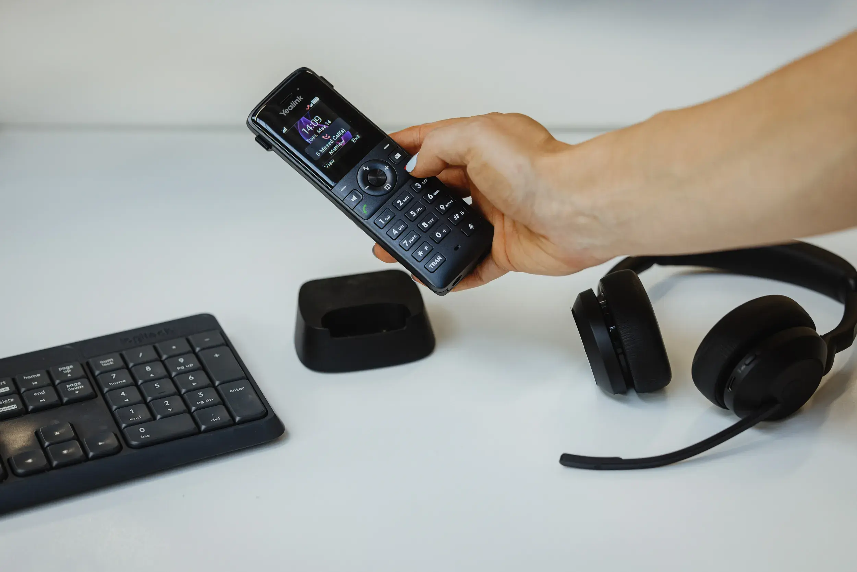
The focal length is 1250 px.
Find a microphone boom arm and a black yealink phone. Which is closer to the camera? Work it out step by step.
Microphone boom arm: at (669, 456), depth ≈ 61.9 cm
Black yealink phone: at (370, 179), depth ≈ 70.3 cm
Compare the depths: 61.9 < 70.3
Answer: microphone boom arm
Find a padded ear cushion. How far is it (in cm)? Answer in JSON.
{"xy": [741, 339], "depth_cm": 62.2}
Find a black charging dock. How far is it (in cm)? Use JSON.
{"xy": [362, 322], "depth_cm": 70.6}
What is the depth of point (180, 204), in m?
0.868
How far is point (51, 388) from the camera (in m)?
0.634
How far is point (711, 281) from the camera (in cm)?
78.5
